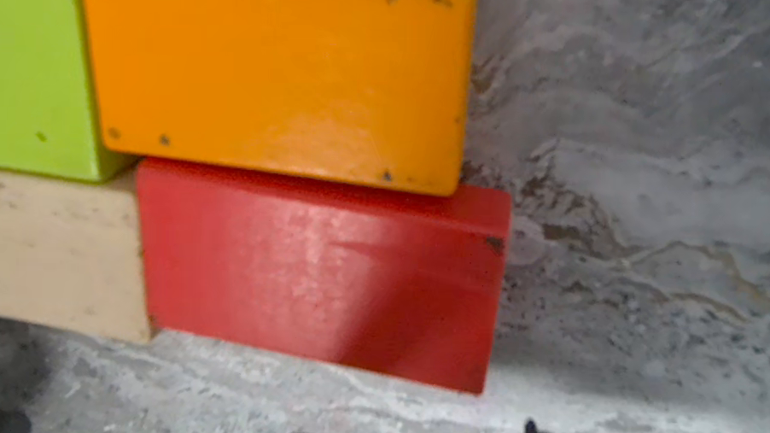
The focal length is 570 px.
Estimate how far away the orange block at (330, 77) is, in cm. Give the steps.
Actual span ≈ 5.7 cm
Opposite edges: (92, 59), (467, 88)
Span in pixels = sqrt((467 - 92)^2 + (88 - 59)^2) = 376 px
Distance = focal length * actual span / span in pixels = 570 * 5.7 / 376 = 8.6 cm
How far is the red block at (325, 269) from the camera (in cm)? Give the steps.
Actual span ≈ 5.9 cm
Opposite edges: (143, 245), (500, 293)
Span in pixels = sqrt((500 - 143)^2 + (293 - 245)^2) = 360 px
Distance = focal length * actual span / span in pixels = 570 * 5.9 / 360 = 9.3 cm
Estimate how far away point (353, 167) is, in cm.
8.4
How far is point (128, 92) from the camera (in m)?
0.09
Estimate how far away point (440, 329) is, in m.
0.09
